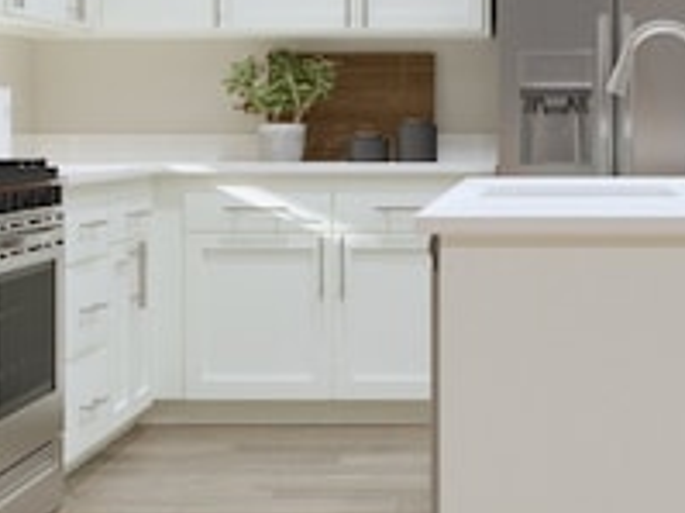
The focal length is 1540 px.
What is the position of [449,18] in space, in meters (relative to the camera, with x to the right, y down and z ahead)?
(0.40, -0.88, 5.67)

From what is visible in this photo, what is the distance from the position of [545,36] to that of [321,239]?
1.07 metres

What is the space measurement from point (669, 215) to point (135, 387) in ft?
10.3

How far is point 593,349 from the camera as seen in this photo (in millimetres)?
2537

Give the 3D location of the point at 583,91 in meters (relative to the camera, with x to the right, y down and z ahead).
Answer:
(0.85, -0.58, 5.37)

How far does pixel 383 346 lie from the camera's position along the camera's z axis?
5.49 metres

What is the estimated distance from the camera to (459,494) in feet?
8.48

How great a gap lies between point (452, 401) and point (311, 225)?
2972 mm

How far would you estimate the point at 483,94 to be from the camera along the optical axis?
6.02m

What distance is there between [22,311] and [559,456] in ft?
6.51

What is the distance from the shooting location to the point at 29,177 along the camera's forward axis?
4.11 metres

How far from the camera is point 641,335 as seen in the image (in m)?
2.53

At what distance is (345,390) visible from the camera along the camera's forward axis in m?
5.52

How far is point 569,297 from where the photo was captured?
2.53 m

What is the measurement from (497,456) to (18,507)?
1.94 metres

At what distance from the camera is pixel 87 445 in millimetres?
4837

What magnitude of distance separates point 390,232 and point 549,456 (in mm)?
2945

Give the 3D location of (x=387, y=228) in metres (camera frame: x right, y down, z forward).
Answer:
(0.16, -0.10, 5.47)
